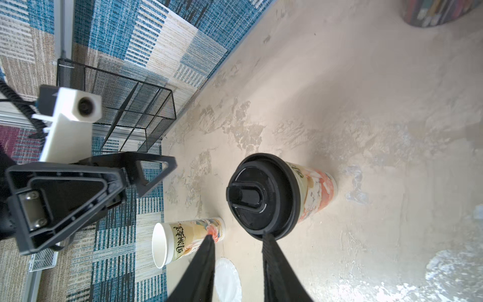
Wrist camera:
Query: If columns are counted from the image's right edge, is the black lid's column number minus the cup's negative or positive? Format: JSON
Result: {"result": "negative"}
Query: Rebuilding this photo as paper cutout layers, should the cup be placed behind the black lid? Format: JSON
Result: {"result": "yes"}
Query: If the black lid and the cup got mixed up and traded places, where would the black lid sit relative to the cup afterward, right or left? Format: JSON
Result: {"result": "left"}
